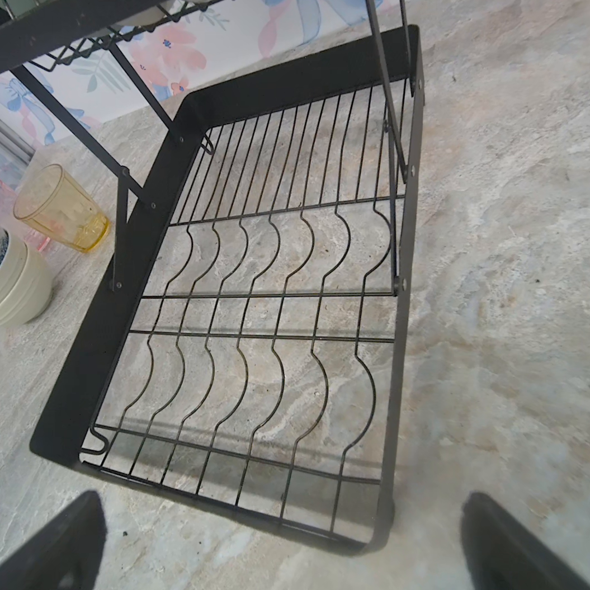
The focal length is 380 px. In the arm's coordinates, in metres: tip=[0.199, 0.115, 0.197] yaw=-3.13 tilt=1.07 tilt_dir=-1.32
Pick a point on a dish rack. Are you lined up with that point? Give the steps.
Dish rack: pixel (224, 401)
Going straight down, the gripper lands at: (399, 530)
Gap right in the picture ≈ -0.134 m
Gap up in the picture ≈ 0.095 m
Picture right, in the arm's axes = (cos(yaw), sin(yaw)) = (cos(-3.13), sin(-3.13)) = (-1.000, -0.012)
Picture up, in the arm's axes = (-sin(yaw), cos(yaw)) = (0.012, -1.000)
Move = gap right × picture right + gap up × picture up = -0.134 × (-1.000, -0.012) + 0.095 × (0.012, -1.000) = (0.135, -0.093) m
Target = tip + move = (0.199, 0.115) + (0.135, -0.093) = (0.334, 0.022) m
Length of the move = √(0.135² + (-0.093)²) = 0.164 m
Lined up (within 0.02 m)? 0.164 ≥ 0.02, so no
